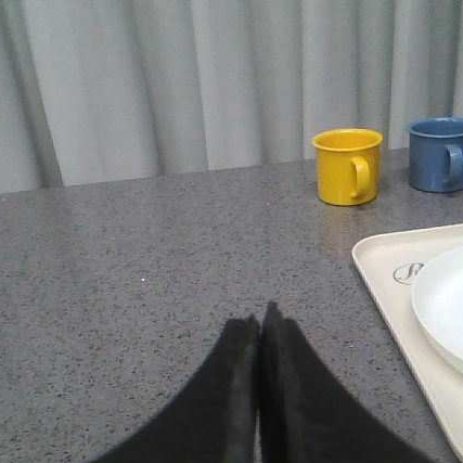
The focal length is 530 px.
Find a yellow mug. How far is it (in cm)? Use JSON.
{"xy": [347, 152], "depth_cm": 54.8}
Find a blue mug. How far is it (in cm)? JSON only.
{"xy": [441, 141], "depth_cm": 56.3}
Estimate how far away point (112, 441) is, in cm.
31.1
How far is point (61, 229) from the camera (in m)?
0.593
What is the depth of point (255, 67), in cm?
68.7
